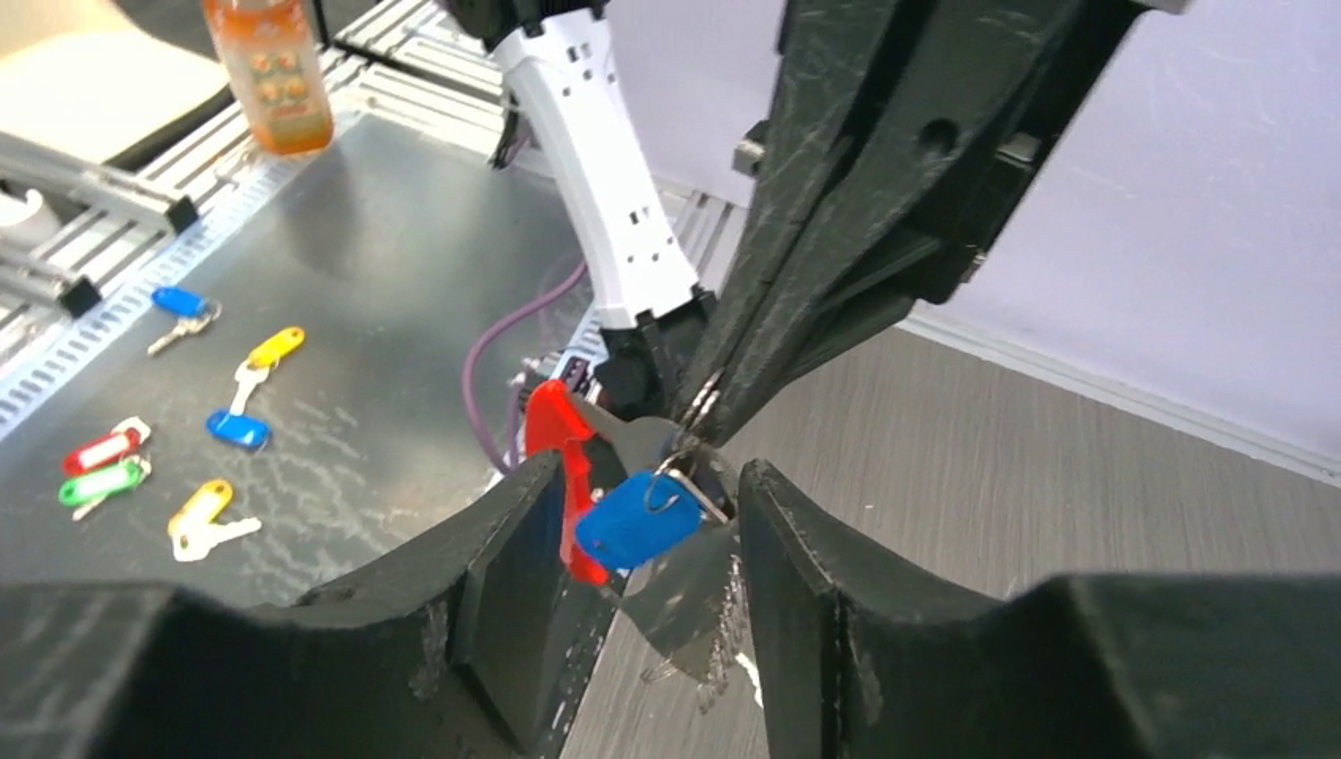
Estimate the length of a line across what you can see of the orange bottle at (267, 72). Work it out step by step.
Real span ≈ 8.0 cm
Edges: (231, 83), (317, 58)
Apparent span = √((317 - 231)² + (83 - 58)²) = 90 px
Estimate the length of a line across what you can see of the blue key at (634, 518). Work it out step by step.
Real span ≈ 2.0 cm
Edges: (613, 491), (660, 552)
Apparent span = √((660 - 613)² + (552 - 491)²) = 77 px
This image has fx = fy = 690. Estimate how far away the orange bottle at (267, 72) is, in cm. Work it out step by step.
Distance = focal length × real span / apparent span = 690 × 8.0 / 90 = 61.3 cm
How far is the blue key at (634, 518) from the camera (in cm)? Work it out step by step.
Distance = focal length × real span / apparent span = 690 × 2.0 / 77 = 17.9 cm
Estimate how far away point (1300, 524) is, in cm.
64.2
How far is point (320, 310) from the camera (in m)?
0.603
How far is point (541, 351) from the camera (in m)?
0.616
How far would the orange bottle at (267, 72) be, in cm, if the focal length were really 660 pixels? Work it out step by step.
Distance = focal length × real span / apparent span = 660 × 8.0 / 90 = 58.7 cm
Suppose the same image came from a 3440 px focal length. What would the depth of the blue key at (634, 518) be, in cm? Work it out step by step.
Distance = focal length × real span / apparent span = 3440 × 2.0 / 77 = 89.4 cm
